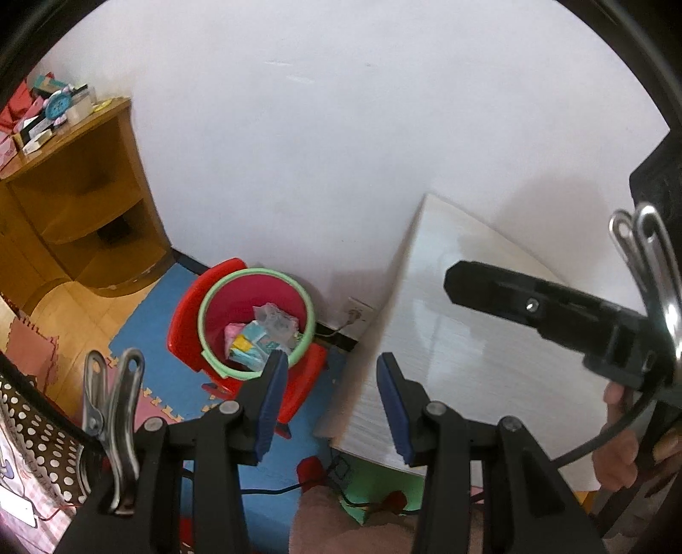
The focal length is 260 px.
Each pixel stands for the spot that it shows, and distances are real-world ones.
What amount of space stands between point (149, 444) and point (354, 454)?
0.173m

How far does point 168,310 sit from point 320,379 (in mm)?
677

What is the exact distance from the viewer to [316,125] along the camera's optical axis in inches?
14.93

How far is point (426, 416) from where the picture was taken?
0.249ft

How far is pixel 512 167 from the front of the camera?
0.968 ft

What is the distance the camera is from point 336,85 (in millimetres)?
311

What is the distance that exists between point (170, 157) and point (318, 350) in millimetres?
696

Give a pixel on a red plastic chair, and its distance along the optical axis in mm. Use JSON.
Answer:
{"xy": [183, 324], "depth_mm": 481}

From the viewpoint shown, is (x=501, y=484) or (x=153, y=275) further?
(x=153, y=275)

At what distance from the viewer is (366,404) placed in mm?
209

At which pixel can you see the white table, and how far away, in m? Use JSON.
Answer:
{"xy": [490, 362], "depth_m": 0.254}

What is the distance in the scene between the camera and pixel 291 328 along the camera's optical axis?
619mm

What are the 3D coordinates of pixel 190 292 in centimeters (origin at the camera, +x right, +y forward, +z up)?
(-31.1, 50.1, -0.5)

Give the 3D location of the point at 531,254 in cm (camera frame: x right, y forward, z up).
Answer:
(36.0, 38.3, 6.5)

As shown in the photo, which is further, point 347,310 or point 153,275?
point 153,275

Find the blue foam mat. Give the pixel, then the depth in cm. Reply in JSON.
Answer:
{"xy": [151, 332], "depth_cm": 85.3}

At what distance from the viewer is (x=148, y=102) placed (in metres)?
0.417

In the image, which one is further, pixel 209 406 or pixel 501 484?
pixel 209 406

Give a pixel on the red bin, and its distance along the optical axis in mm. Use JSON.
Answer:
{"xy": [256, 315], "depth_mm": 628}

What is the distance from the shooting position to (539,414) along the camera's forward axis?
0.227 meters

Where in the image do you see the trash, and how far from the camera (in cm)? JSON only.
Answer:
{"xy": [260, 337], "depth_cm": 60.2}

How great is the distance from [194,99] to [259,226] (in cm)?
36.6
